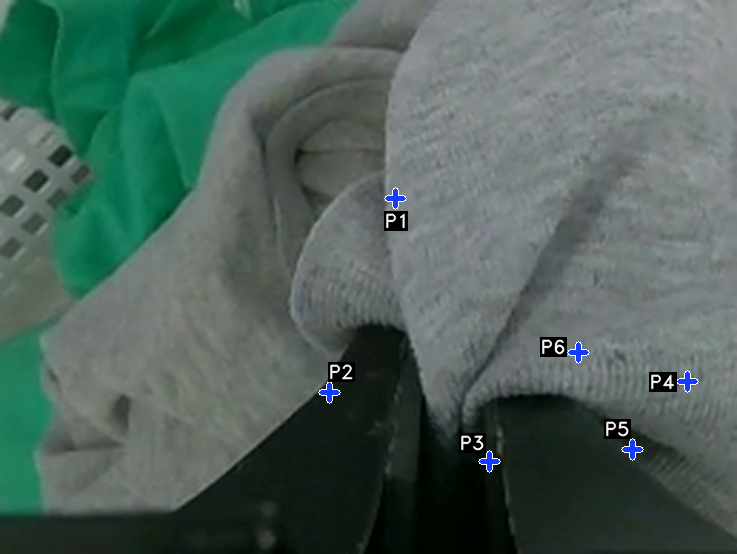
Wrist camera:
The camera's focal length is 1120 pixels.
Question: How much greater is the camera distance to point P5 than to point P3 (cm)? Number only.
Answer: 2.1

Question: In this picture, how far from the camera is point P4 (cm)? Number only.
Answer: 11.0

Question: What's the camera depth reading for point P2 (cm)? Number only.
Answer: 10.9

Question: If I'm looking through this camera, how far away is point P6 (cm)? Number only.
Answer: 10.9

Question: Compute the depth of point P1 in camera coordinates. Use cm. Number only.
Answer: 11.9

